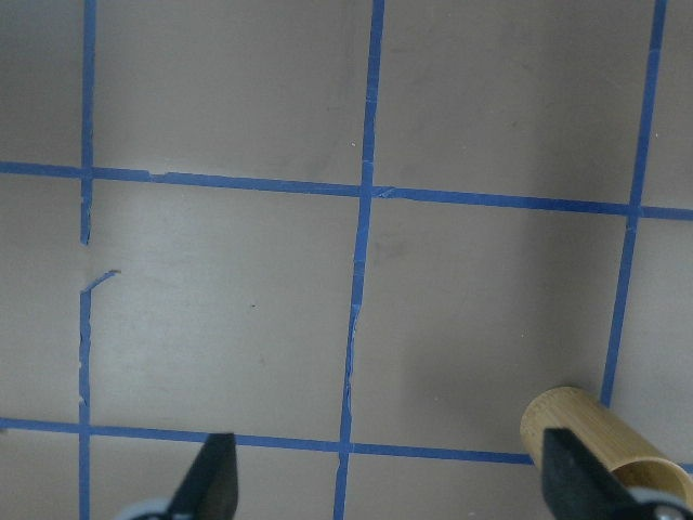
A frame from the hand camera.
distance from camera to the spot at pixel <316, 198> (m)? 0.444 meters
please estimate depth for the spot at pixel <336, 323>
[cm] 45.9 centimeters
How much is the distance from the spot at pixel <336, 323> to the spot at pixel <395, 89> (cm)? 21.2 centimeters
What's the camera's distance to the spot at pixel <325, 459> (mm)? 477 millimeters
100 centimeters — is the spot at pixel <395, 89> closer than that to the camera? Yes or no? Yes
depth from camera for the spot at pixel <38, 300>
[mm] 457 millimeters
